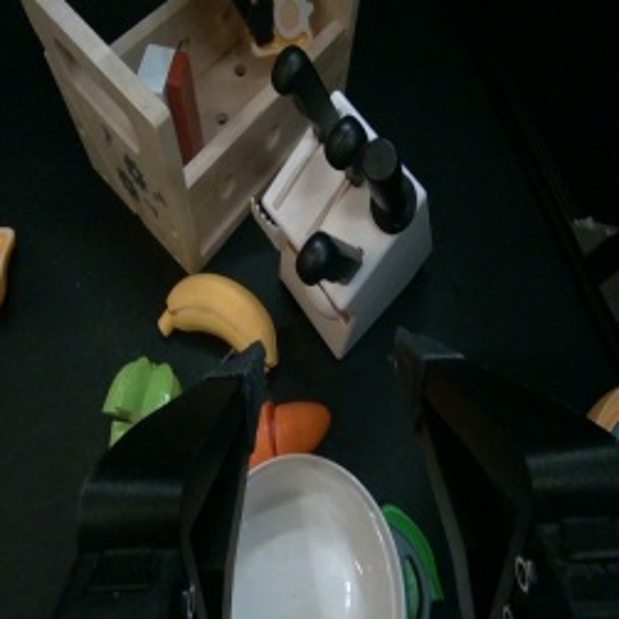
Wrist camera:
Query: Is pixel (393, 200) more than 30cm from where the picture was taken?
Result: no
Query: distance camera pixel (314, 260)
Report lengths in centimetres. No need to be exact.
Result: around 16cm
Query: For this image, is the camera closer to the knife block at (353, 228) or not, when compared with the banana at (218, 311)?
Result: yes
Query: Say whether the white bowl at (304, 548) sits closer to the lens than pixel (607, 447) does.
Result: no
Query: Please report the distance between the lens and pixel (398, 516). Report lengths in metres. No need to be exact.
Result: around 0.26m
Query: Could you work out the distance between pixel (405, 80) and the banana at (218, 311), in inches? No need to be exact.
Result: around 12in
